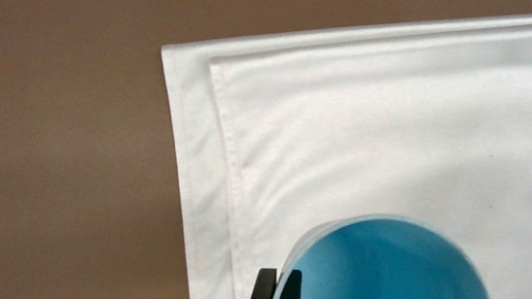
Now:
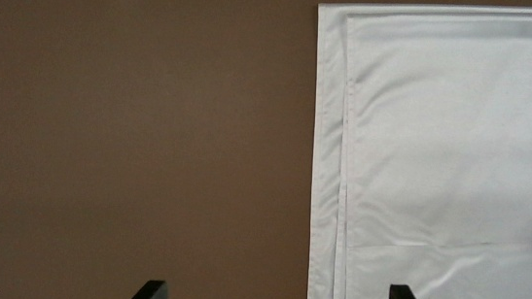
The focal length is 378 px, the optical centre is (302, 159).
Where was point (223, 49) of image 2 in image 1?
[16, 137]
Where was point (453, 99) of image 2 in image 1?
[406, 176]
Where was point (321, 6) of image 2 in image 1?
[166, 50]
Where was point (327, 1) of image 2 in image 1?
[175, 41]
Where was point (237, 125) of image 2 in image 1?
[57, 258]
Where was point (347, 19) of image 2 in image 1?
[211, 68]
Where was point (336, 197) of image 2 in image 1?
out of view
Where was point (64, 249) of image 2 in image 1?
out of view
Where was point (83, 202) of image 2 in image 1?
out of view
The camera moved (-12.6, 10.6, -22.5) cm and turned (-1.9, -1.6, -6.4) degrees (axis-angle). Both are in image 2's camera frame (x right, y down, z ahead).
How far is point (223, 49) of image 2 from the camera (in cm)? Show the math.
Same point in image 1: (16, 137)
Lens distortion: small
Corrected for the turn = (16, 137) rotated by (1.9, 1.6, 6.4) degrees = (36, 94)
Parallax in x = 36 - 223 = -187 px
Pixels from centre = 36 - 302 = -266 px
Depth = (focal length * move right - pixels from centre * move ahead) / parallax = (378 * (-12.6) - (-266) * (-22.5)) / (-187) = (-4762.8 - 5985) / (-187) = -10747.8 / (-187) = 57.5 cm
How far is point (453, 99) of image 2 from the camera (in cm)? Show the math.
Same point in image 1: (406, 176)
Lens distortion: small
Corrected for the turn = (406, 176) rotated by (1.9, 1.6, 6.4) degrees = (415, 176)
Parallax in y = 176 - 99 = 77 px
Pixels from centre = 176 - 159 = 17 px
Depth = (focal length * move down - pixels from centre * move ahead) / parallax = (378 * 10.6 - 17 * (-22.5)) / 77 = (4006.8 - (-382.5)) / 77 = 4389.3 / 77 = 57.0 cm
